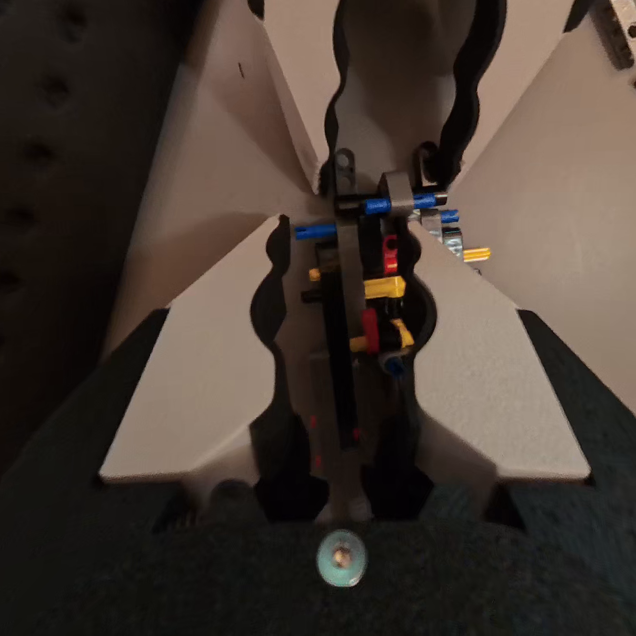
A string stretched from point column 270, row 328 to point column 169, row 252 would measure 8.1 centimeters.
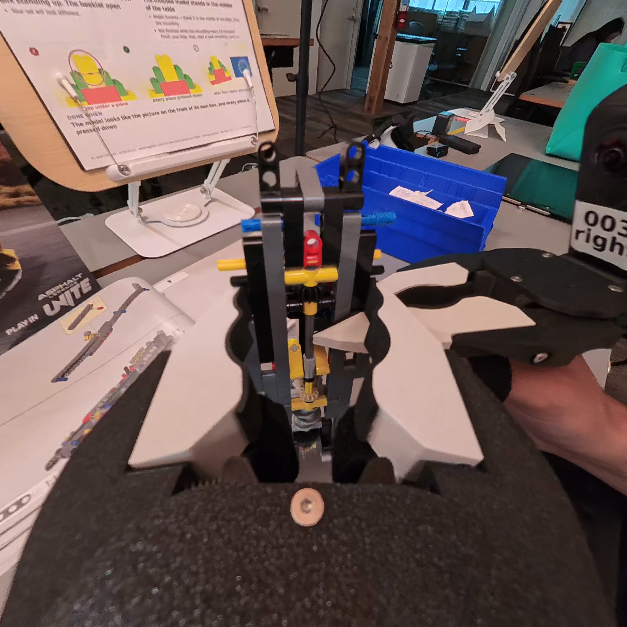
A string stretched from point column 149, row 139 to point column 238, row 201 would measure 22.7 centimeters.
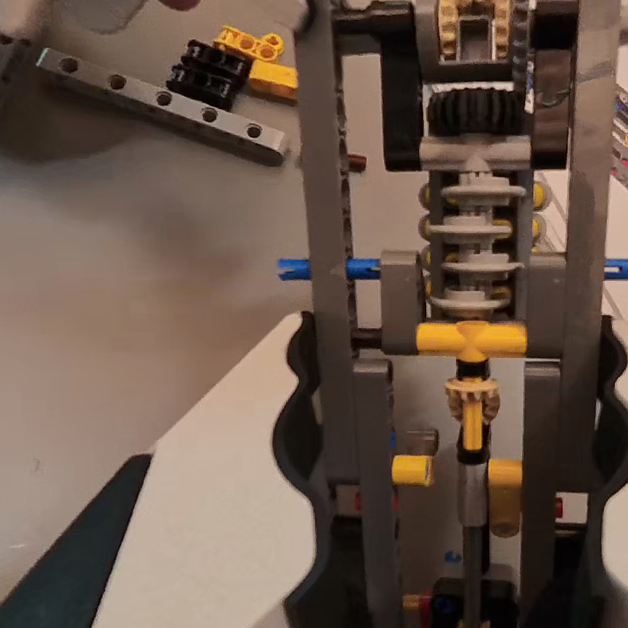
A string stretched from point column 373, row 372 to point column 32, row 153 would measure 16.6 centimeters.
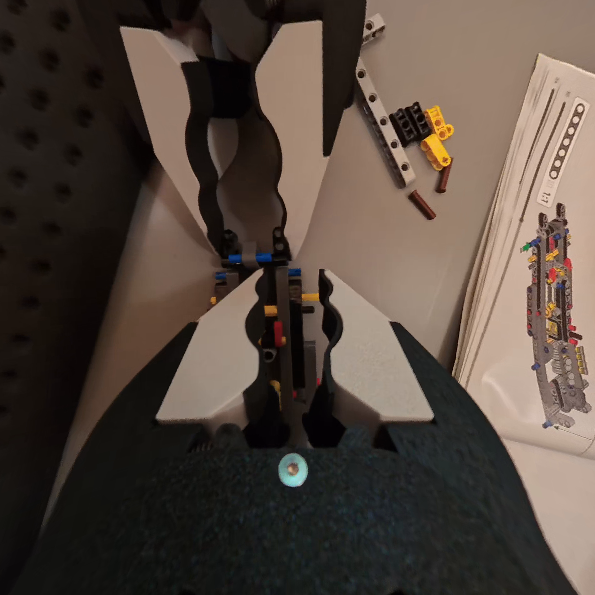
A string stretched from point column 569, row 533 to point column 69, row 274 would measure 40.6 centimeters.
